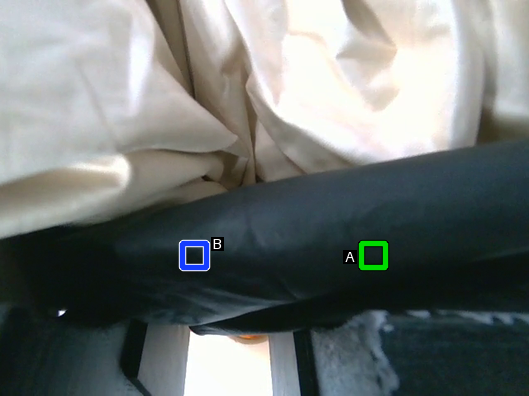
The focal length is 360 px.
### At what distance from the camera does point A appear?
65 millimeters.

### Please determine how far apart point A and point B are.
34 millimeters.

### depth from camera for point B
70 millimeters.

